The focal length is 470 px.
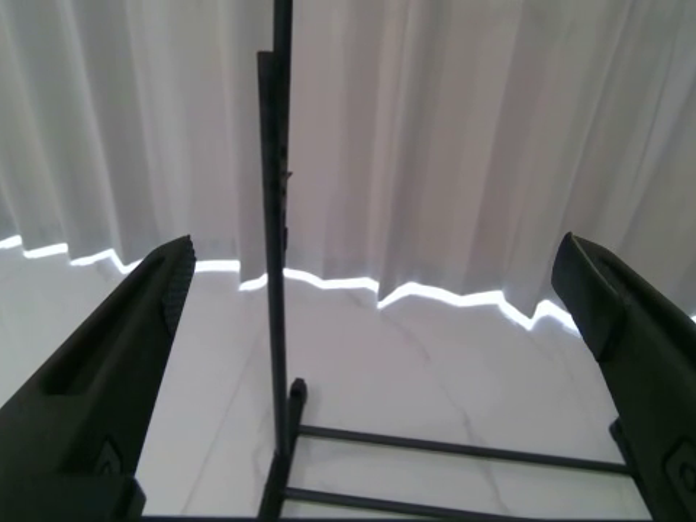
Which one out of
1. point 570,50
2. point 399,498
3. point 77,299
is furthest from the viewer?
point 77,299

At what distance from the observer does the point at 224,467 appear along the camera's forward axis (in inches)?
35.89

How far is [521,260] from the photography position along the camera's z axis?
4.361 ft

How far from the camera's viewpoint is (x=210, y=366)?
112.7cm

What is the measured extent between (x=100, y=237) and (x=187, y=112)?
20.01 inches

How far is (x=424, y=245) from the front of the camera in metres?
1.35

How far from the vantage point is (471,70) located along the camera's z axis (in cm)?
110.7

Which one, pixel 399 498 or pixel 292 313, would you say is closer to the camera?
pixel 399 498

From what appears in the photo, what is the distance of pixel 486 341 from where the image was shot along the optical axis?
128.0cm

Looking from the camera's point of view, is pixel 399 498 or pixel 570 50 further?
pixel 570 50

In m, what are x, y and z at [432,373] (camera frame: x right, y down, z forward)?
(0.210, 0.280, 1.171)

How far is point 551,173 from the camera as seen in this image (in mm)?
1193

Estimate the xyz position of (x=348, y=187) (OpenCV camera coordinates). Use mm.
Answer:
(1, -199, 1282)

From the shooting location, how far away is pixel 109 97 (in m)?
1.21

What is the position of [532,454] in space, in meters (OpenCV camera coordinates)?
(0.383, 0.402, 0.977)

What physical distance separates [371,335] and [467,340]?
0.853ft

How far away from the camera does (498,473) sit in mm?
941

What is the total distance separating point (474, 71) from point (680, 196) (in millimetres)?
634

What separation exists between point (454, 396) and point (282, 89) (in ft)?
2.79

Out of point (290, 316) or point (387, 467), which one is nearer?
point (387, 467)

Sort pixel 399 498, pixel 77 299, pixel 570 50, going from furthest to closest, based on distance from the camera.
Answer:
pixel 77 299, pixel 570 50, pixel 399 498

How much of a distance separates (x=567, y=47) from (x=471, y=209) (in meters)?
0.43

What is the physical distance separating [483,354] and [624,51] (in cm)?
77.7
